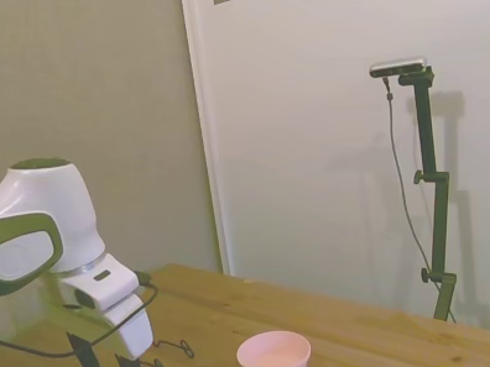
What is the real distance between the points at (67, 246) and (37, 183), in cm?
8.3
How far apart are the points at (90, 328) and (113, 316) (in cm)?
8.1
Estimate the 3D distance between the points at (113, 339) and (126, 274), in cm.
8.5
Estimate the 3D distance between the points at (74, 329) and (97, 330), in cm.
6.0
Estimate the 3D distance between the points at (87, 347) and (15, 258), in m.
0.25
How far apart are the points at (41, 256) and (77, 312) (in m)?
0.14
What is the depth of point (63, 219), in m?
0.57
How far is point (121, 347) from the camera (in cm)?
61.1
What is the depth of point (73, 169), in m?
0.59
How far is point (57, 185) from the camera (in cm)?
56.3
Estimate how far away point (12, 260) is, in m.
0.52
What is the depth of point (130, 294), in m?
0.61
